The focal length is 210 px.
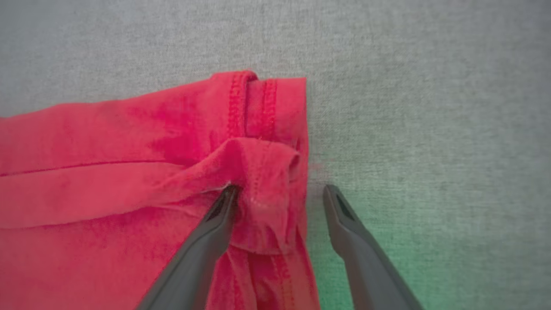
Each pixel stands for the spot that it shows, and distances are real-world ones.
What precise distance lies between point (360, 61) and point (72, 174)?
0.561 feet

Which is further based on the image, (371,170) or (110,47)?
(110,47)

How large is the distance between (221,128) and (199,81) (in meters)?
0.031

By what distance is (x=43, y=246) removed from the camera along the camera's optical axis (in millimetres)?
123

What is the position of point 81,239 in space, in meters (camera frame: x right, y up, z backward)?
(-0.112, -0.050, -0.119)

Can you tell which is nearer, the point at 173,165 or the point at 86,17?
the point at 173,165

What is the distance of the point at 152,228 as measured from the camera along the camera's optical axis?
113 mm

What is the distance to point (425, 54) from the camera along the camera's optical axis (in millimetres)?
104

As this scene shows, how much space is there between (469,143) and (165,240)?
0.154 meters

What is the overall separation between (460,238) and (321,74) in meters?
0.098

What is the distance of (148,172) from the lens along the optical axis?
11.0 centimetres

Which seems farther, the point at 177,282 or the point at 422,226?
the point at 422,226

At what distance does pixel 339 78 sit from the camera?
108mm

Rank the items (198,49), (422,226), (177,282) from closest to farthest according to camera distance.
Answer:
(177,282), (422,226), (198,49)

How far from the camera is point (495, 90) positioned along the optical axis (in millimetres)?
95

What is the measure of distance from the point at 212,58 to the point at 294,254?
0.377ft

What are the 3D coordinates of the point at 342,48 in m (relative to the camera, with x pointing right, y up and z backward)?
(0.036, 0.056, -0.111)

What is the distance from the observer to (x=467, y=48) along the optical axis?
3.99 inches

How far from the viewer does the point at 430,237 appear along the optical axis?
0.292ft

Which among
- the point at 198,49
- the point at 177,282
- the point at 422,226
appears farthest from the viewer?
the point at 198,49

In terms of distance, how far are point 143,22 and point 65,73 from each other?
0.067 m

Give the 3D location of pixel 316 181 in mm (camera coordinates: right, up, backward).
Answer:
(20, -13, -101)

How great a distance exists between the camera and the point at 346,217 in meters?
0.079
